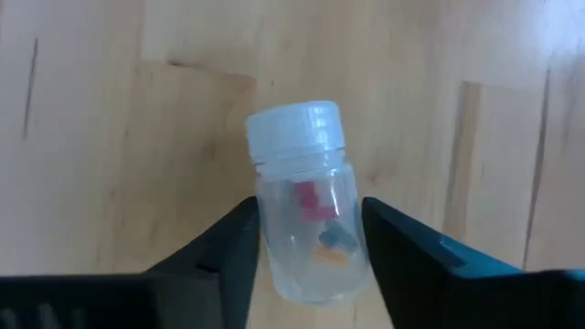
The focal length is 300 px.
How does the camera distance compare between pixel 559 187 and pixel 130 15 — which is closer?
pixel 130 15

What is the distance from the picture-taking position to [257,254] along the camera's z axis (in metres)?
0.094

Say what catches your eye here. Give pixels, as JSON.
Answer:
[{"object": "clear bottle", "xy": [306, 215]}]

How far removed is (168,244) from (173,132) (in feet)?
0.142

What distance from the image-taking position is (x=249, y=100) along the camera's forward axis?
11.8cm

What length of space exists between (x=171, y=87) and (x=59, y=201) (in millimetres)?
58

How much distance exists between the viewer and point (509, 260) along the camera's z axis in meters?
0.138

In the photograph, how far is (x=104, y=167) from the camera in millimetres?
110

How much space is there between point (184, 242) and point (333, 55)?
3.76 inches

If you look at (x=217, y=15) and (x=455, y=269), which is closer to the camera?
(x=455, y=269)

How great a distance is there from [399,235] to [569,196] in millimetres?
122

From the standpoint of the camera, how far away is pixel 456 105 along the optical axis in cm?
13.2

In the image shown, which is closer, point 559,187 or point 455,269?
point 455,269

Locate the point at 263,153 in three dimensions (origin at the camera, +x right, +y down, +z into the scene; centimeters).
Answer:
(-0.9, -0.4, 9.7)

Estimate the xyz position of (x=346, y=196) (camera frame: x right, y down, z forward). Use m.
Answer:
(0.019, 0.011, 0.103)

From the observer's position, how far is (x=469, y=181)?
0.134 meters

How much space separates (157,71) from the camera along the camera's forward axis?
0.368ft

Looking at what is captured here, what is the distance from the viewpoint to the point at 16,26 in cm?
10.4
